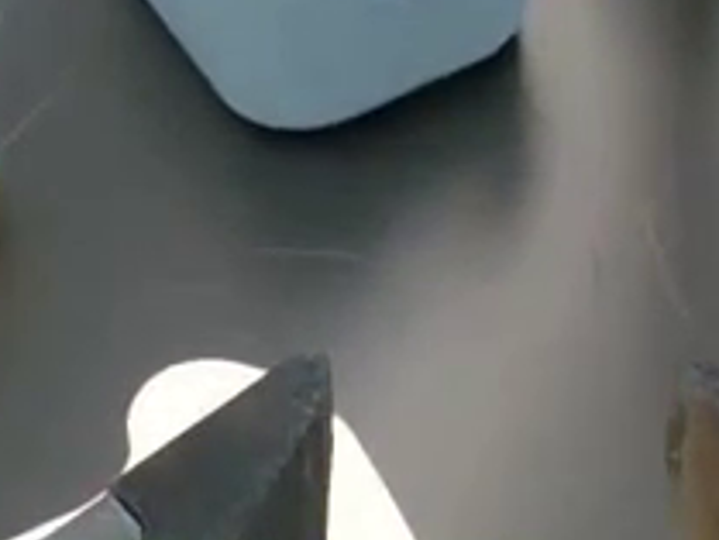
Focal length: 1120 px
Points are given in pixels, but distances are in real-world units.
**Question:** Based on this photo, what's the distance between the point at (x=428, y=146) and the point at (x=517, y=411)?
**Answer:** approximately 15.1 centimeters

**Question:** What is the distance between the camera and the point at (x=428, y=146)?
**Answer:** approximately 52.7 centimeters

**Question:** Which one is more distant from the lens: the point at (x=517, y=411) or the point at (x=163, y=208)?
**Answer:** the point at (x=163, y=208)

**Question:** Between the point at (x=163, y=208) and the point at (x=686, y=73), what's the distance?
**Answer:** approximately 26.6 centimeters

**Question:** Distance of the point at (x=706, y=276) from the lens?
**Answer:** approximately 46.7 centimeters

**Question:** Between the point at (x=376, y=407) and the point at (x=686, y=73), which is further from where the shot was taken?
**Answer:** the point at (x=686, y=73)

